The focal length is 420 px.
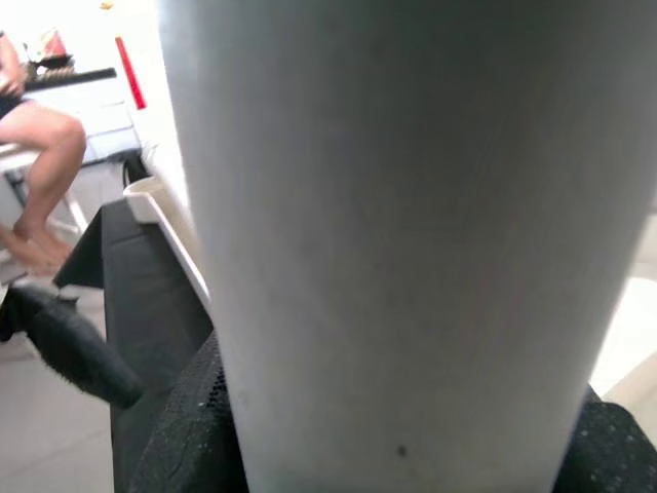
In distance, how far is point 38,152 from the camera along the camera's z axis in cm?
112.8

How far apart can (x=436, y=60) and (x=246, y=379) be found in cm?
5.0

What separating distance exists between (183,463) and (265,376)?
0.062 feet

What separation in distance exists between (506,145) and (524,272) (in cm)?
1.5

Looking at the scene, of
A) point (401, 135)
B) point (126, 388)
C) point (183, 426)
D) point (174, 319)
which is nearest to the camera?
point (401, 135)

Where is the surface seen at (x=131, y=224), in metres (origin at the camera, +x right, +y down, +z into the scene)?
(-0.259, -0.022, 0.545)

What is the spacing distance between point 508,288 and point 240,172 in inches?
1.34

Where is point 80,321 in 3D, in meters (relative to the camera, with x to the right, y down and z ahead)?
(-0.114, 0.037, 0.191)

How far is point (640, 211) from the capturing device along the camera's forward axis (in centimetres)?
5.0

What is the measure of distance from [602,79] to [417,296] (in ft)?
0.095

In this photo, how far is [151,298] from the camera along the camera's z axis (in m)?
0.396

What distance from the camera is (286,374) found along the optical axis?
0.189ft

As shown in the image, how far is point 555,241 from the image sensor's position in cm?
4.7

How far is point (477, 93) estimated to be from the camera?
0.041 meters

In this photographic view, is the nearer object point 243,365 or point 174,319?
point 243,365

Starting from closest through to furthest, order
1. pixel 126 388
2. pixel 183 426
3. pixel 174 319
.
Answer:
pixel 183 426, pixel 126 388, pixel 174 319

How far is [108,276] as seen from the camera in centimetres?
44.1

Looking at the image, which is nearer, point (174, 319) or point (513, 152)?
point (513, 152)

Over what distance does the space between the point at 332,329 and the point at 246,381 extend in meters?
0.020

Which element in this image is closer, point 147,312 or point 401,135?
point 401,135

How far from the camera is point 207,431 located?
0.065m

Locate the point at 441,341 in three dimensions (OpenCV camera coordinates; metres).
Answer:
(0.014, 0.012, 0.050)

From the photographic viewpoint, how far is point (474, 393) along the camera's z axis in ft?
0.177
